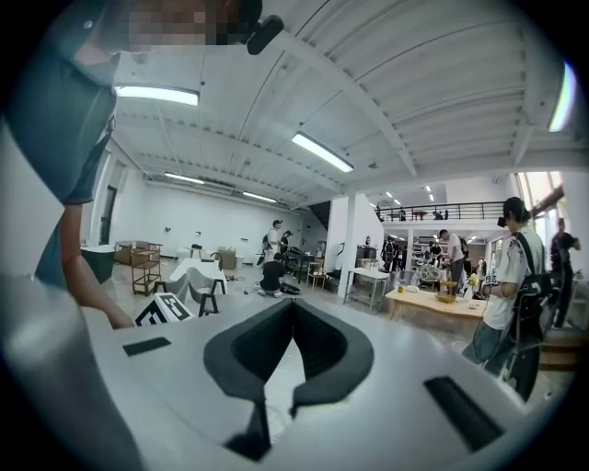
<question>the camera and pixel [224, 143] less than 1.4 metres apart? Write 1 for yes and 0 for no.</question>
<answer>0</answer>
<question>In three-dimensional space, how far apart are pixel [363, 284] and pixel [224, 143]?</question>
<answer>4.26 metres</answer>
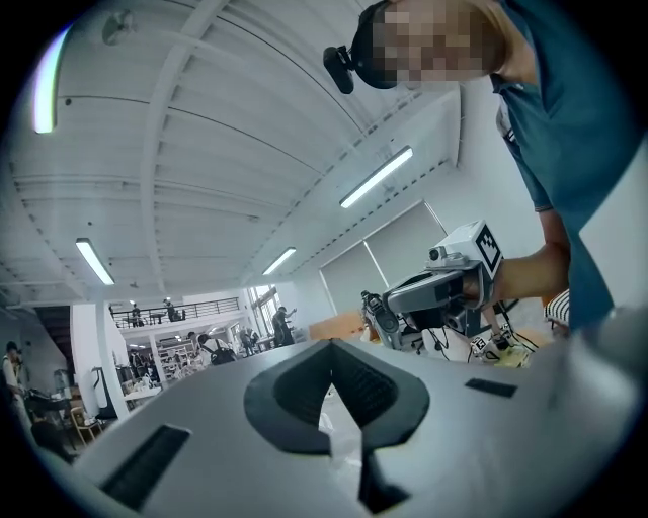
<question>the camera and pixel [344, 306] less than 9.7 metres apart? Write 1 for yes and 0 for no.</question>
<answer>1</answer>
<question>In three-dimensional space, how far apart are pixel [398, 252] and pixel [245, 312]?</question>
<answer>6.99 metres</answer>
